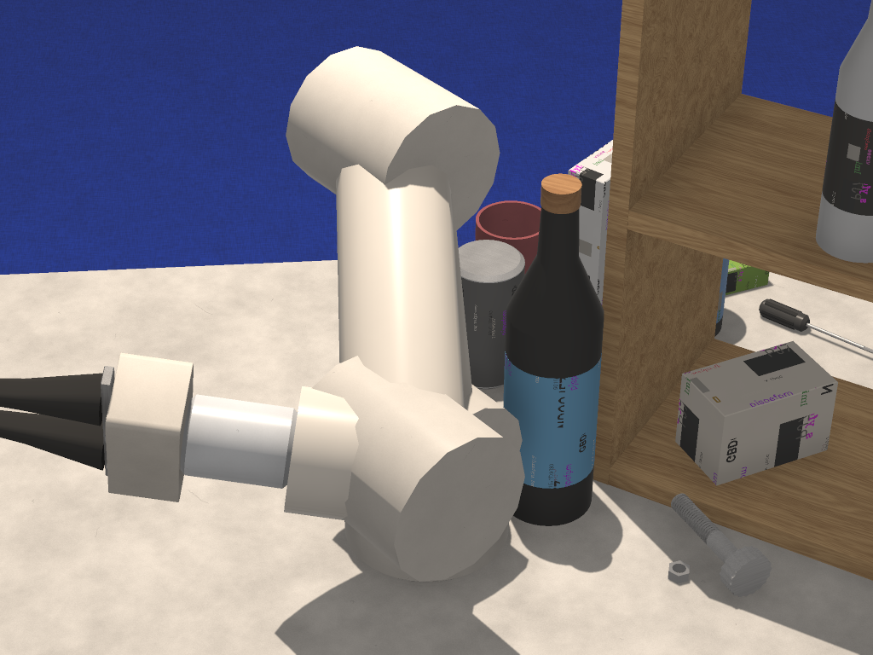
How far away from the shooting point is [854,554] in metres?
1.465

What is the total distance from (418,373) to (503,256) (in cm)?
49.3

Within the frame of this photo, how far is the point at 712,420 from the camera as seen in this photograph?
1.511 meters

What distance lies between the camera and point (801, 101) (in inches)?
144.90

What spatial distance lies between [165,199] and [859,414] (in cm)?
197.1

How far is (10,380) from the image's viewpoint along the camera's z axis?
1.120 meters

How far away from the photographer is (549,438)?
57.64 inches

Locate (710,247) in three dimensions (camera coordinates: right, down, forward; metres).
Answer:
(0.204, -0.059, 1.384)

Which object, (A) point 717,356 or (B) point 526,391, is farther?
(A) point 717,356

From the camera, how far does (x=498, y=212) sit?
1.715m

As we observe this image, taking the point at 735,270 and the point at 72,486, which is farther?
the point at 735,270

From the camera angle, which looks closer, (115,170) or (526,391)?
(526,391)

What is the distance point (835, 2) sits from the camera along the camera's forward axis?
405.1 cm

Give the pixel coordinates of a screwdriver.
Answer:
(796,320)

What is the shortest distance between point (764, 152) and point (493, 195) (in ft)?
6.258

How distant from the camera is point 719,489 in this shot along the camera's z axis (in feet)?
5.019

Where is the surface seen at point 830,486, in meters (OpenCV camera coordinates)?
(0.325, 0.131, 1.533)

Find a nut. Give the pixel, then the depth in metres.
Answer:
(679, 568), 1.470 metres

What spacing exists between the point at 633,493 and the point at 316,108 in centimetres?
47.3
